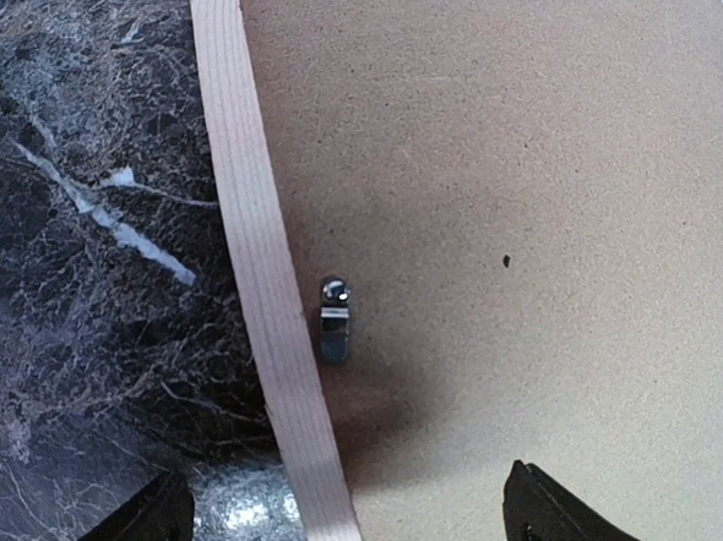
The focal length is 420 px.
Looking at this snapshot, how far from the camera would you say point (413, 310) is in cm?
12.4

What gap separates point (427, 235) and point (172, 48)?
107 millimetres

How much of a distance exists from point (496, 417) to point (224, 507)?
0.095 meters

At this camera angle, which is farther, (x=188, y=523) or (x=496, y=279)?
(x=496, y=279)

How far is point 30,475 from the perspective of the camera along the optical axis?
0.104 meters

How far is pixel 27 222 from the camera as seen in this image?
108 millimetres

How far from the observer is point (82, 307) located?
112 mm

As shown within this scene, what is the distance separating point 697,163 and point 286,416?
0.683 ft

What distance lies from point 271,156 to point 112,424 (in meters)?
0.099

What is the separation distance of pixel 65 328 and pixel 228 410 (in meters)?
0.060

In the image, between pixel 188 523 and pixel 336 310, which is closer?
pixel 188 523

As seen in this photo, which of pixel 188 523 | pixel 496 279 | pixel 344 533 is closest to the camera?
pixel 188 523

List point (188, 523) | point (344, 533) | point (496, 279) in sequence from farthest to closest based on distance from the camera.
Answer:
point (496, 279) > point (344, 533) > point (188, 523)

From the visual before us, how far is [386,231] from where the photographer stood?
0.404ft

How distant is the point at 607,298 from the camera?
0.138 metres

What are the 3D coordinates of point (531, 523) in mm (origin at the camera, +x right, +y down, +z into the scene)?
(39, 56, 78)

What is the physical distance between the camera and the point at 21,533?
0.100 m

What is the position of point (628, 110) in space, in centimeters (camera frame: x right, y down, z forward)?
(11.4, -6.7, 14.6)

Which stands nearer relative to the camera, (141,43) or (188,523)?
(188,523)

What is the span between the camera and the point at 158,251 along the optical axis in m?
0.119

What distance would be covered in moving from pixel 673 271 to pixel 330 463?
15.6 centimetres

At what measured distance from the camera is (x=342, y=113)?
0.122 meters

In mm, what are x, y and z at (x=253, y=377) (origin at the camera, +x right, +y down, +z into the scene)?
(-33, 33, 123)
